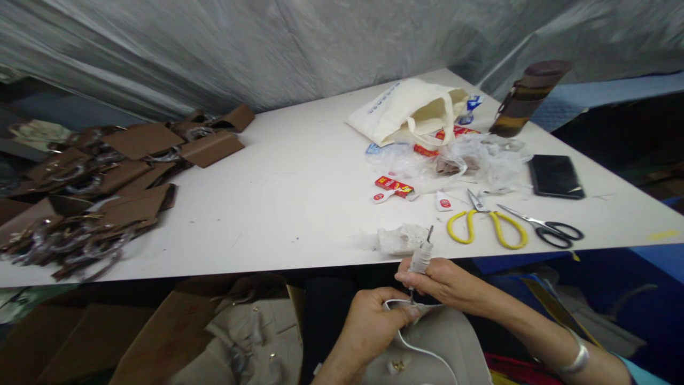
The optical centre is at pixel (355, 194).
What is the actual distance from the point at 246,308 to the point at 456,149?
1.16m

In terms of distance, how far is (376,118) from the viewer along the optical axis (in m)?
0.62

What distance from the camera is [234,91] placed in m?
1.02

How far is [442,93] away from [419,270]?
25.36 inches

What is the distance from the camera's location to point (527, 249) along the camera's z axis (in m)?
0.31

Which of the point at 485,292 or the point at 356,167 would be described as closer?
the point at 485,292

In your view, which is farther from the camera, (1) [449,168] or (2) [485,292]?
(1) [449,168]

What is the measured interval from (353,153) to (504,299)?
1.913 ft

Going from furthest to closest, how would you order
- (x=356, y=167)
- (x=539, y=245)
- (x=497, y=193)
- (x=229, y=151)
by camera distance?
(x=229, y=151) → (x=356, y=167) → (x=497, y=193) → (x=539, y=245)

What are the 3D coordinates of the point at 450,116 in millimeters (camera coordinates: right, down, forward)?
(296, -322, 526)

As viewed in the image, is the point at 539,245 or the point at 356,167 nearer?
the point at 539,245

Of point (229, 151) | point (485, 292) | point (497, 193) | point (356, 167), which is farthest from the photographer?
point (229, 151)

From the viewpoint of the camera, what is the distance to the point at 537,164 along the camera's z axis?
16.15 inches

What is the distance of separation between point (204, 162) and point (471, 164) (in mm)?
1049

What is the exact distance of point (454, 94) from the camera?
57.1cm

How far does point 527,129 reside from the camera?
1.667ft

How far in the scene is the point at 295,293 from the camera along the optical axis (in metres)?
0.50

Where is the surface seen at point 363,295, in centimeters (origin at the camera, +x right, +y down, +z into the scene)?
(1.2, 19.8, 25.0)

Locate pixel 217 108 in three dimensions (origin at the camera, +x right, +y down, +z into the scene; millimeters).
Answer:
(-937, -783, 1158)

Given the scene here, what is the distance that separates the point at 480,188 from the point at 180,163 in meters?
1.25

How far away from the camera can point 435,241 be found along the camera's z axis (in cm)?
35.3

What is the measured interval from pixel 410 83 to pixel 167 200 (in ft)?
3.52

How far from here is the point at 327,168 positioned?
595 mm
